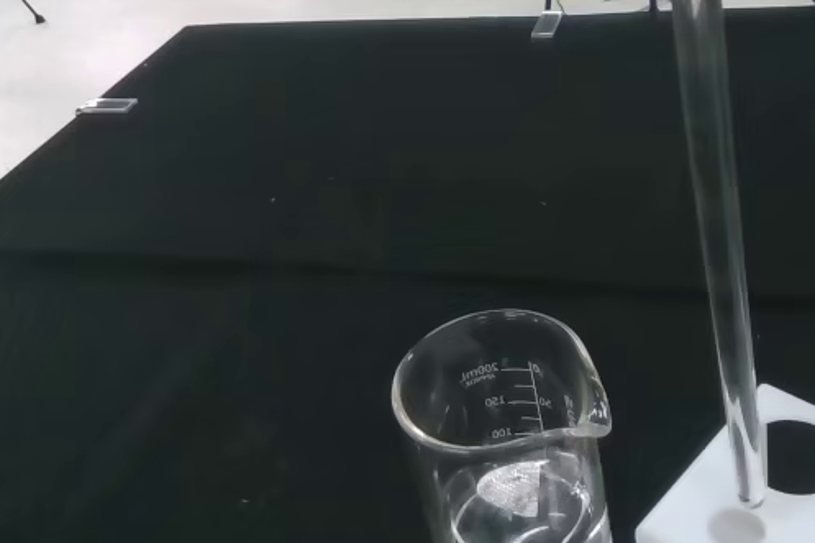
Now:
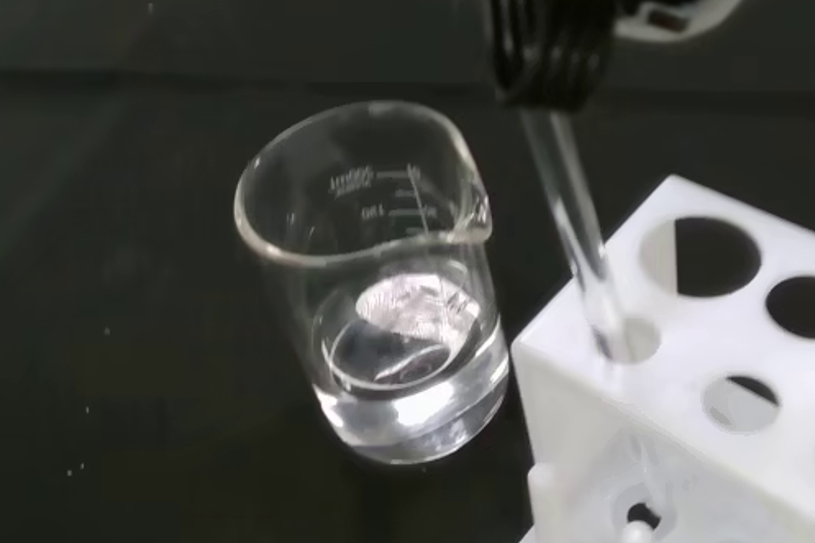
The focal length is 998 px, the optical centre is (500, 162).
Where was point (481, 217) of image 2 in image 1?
[602, 413]
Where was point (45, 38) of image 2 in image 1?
[181, 226]
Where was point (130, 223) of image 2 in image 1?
[262, 400]
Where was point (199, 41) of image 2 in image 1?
[318, 233]
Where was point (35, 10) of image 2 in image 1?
[171, 200]
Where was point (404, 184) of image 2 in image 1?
[524, 378]
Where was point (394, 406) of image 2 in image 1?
out of view
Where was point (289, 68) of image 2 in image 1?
[399, 259]
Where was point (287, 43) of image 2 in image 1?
[397, 237]
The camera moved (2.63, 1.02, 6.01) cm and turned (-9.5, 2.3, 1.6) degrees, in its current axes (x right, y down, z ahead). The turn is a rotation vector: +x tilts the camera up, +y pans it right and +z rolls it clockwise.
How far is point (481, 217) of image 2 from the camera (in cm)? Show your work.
In image 1: (602, 413)
Lens distortion: small
With the camera's turn undone = (602, 413) rotated by (9.5, -2.3, -1.6) degrees = (564, 240)
Parallax in x = 564 - 481 = 83 px
Pixels from centre = 564 - 500 = 64 px
Depth = (focal length · move right - pixels from centre · move ahead) / parallax = (998 · 2.63 - 64 · 6.01) / 83 = (2624.74 - 384.64) / 83 = 2240.1 / 83 = 27.0 cm
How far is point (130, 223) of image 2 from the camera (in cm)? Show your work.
In image 1: (262, 400)
Lens distortion: small
With the camera's turn undone = (262, 400) rotated by (9.5, -2.3, -1.6) degrees = (230, 239)
Parallax in x = 230 - 130 = 100 px
Pixels from centre = 230 - 500 = -270 px
Depth = (focal length · move right - pixels from centre · move ahead) / parallax = (998 · 2.63 - (-270) · 6.01) / 100 = (2624.74 - (-1622.7)) / 100 = 4247.44 / 100 = 42.5 cm
